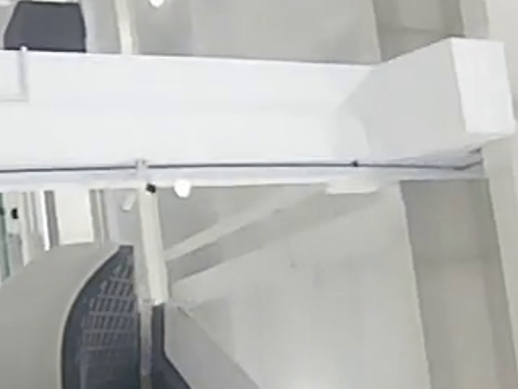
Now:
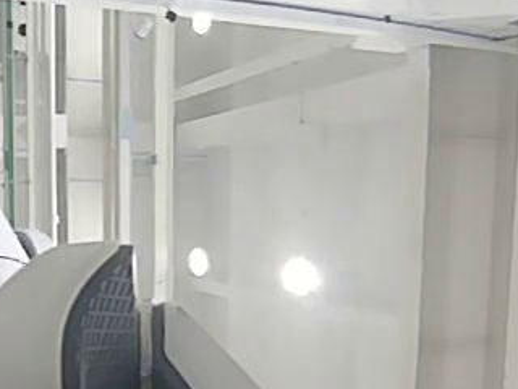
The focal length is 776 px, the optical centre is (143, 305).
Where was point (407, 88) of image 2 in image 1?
[385, 223]
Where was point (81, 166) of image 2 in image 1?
hidden
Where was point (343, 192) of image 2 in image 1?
[343, 328]
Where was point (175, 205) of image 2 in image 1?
hidden
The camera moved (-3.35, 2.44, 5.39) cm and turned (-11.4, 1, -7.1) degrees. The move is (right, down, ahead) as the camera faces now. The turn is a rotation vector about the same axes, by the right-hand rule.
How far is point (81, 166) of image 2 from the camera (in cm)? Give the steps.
In image 1: hidden, so can't triangulate
Depth by eye ≈ 578.1 cm
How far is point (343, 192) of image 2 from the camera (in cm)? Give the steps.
In image 1: (343, 328)
Lens distortion: small
With the camera's turn undone = (343, 328) rotated by (11.4, -1, 7.1) degrees = (336, 197)
Disparity in x = 336 − 343 = -7 px, too small to triangulate
Depth by eye ≈ 481.7 cm
